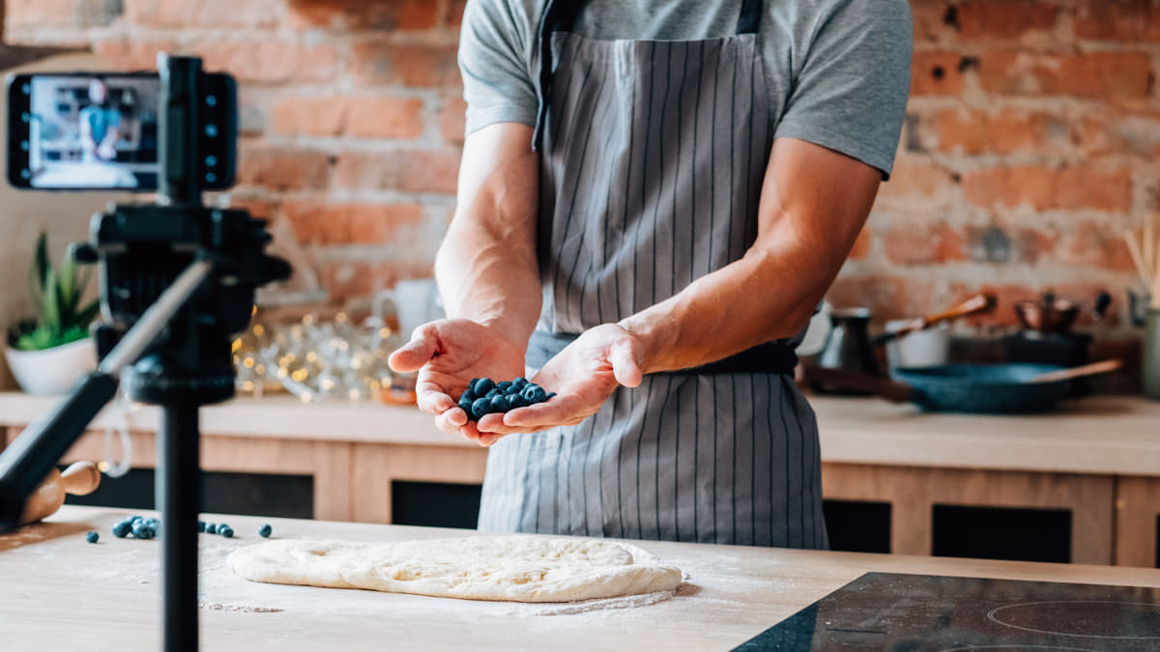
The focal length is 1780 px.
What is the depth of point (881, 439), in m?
2.284
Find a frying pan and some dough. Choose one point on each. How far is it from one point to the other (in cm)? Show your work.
Frying pan: at (971, 385), depth ≈ 243.2 cm
Dough: at (463, 567), depth ≈ 163.3 cm
Difference across the image ≈ 65.7 cm
Depth difference = 243.2 - 163.3 = 79.9 cm
Straight-line distance = √(difference across the image² + depth difference²) = √(65.7² + 79.9²) = 103.4 cm
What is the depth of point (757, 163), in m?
1.949
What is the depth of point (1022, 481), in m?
2.274
